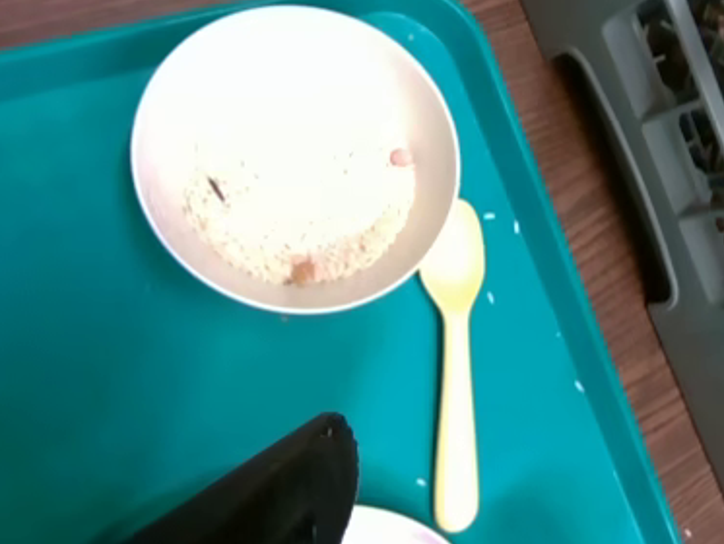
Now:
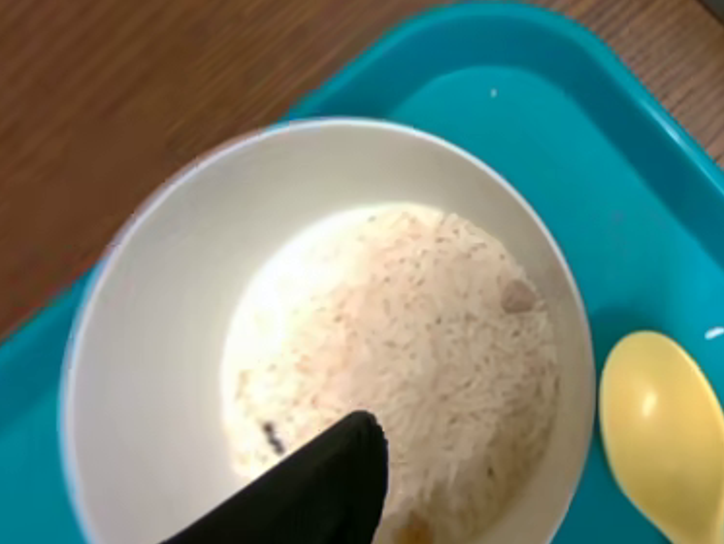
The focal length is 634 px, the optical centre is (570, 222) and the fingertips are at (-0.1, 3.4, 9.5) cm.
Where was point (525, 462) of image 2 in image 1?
[382, 248]
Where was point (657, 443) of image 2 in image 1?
[449, 260]
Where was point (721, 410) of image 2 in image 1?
[483, 256]
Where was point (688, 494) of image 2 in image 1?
[457, 290]
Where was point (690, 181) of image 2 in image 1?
[503, 132]
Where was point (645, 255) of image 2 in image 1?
[467, 160]
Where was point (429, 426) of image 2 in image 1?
[333, 210]
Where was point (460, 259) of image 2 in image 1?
[374, 123]
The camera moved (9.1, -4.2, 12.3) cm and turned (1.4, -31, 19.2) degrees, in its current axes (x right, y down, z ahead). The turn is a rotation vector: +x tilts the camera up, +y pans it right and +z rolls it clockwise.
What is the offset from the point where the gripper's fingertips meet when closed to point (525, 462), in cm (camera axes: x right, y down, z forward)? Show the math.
Same point in image 1: (382, 248)
Lens distortion: small
With the camera's turn undone = (382, 248) rotated by (-1.4, 31, -19.2) degrees = (749, 265)
Shift in x = 749 - 525 = 224 px
Pixels from centre = 749 - 570 = 179 px
Depth = (focal length * move right - pixels from centre * move ahead) / shift = (634 * 9.1 - 179 * 12.3) / 224 = (5769.4 - 2201.7) / 224 = 3567.7 / 224 = 15.9 cm
Right of the camera = (x - centre x) * depth / focal length = (525 - 570) * 15.9 / 634 = -1.1 cm
Down from the camera = (y - centre y) * depth / focal length = (462 - 222) * 15.9 / 634 = 6.0 cm
Offset = (right, down, depth) - fingertips = (-1.1, 6.0, 15.9) - (-0.1, 3.4, 9.5) = (-1.0, 2.6, 6.4) cm
Between the fingers? no
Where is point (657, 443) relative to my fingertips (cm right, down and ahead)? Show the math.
Same point in image 1: (449, 260)
Lens distortion: small
With the camera's turn undone = (449, 260) rotated by (-1.4, 31, -19.2) degrees = (820, 257)
Shift in y = 257 - 443 = -186 px
Pixels from centre = 257 - 222 = 35 px
Depth = (focal length * move down - pixels from centre * move ahead) / shift = (634 * (-4.2) - 35 * 12.3) / (-186) = (-2662.8 - 430.5) / (-186) = -3093.3 / (-186) = 16.6 cm
Right of the camera = (x - centre x) * depth / focal length = (657 - 570) * 16.6 / 634 = 2.3 cm
Down from the camera = (y - centre y) * depth / focal length = (443 - 222) * 16.6 / 634 = 5.8 cm
Offset = (right, down, depth) - fingertips = (2.3, 5.8, 16.6) - (-0.1, 3.4, 9.5) = (2.4, 2.4, 7.1) cm
Between the fingers? no
